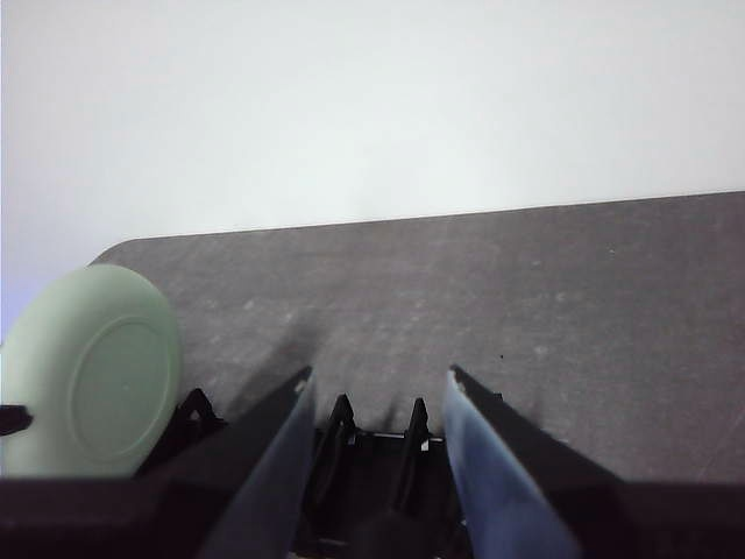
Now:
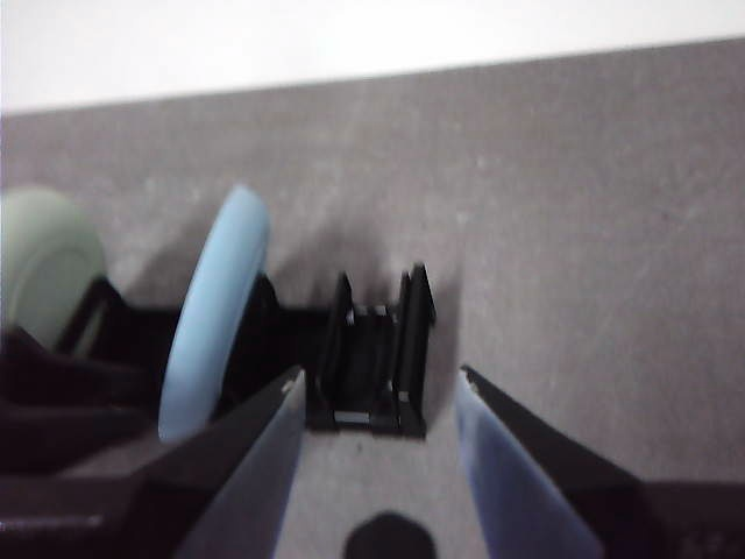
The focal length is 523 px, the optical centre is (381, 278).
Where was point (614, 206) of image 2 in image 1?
[703, 348]
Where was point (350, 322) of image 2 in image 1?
[425, 448]
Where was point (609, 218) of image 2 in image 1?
[698, 360]
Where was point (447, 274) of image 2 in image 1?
[526, 407]
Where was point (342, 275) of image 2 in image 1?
[419, 400]
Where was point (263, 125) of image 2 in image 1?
[354, 256]
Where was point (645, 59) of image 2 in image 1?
[727, 204]
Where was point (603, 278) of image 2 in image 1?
[695, 424]
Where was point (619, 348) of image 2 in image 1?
hidden
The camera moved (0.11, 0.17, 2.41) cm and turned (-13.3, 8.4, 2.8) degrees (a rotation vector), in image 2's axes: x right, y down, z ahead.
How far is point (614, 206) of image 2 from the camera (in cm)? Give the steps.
Same point in image 1: (703, 348)
Lens distortion: small
Corrected for the turn = (703, 348) rotated by (13.3, -8.4, -2.8) degrees = (605, 212)
Disparity in x = 605 - 614 = -9 px, too small to triangulate
Depth by eye ≈ 50.6 cm
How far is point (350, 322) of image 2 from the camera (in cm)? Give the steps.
Same point in image 1: (425, 448)
Lens distortion: small
Corrected for the turn = (425, 448) rotated by (13.3, -8.4, -2.8) degrees = (353, 320)
Disparity in x = 353 - 350 = 3 px, too small to triangulate
Depth by eye ≈ 47.3 cm
